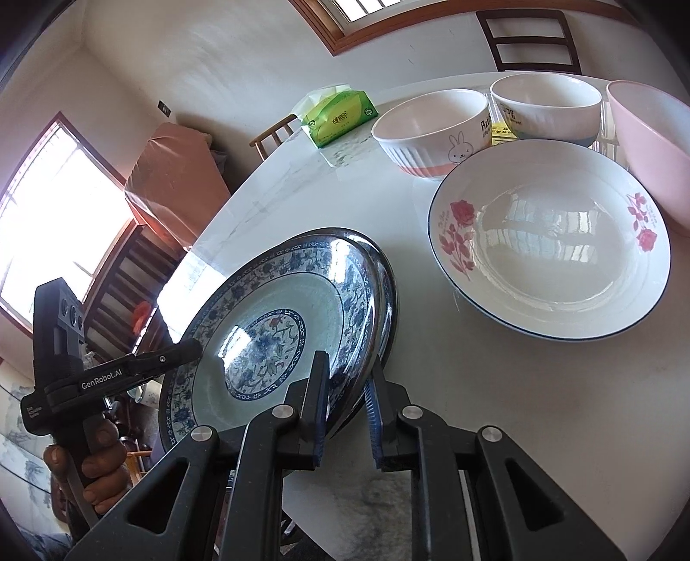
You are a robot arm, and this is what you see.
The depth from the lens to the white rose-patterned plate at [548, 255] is five inches.
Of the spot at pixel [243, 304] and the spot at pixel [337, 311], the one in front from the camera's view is the spot at pixel [337, 311].
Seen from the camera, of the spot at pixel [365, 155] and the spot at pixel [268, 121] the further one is the spot at pixel [268, 121].
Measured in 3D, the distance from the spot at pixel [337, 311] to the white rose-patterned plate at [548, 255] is six inches.
